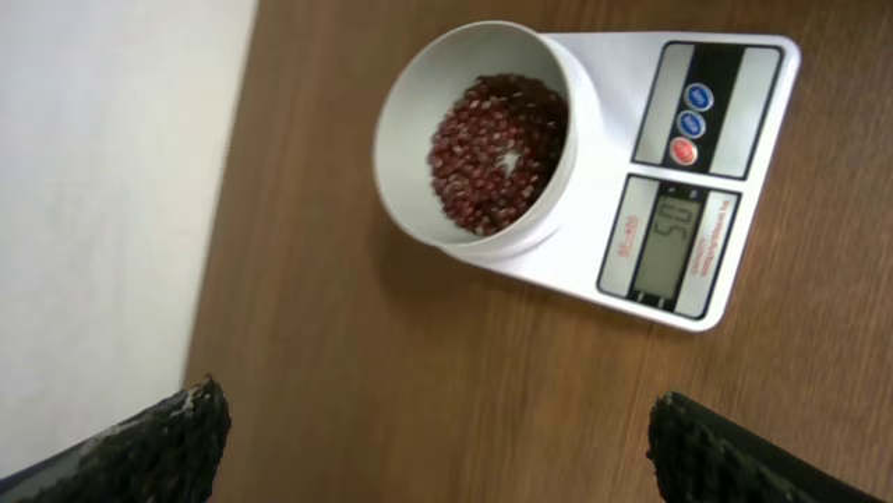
If the camera were level and pointing due south, would the display at (674, 221) be toward the west or east?
west
If I add a logo on one half, which half makes it overlap the display at (674, 221), right or left?
right
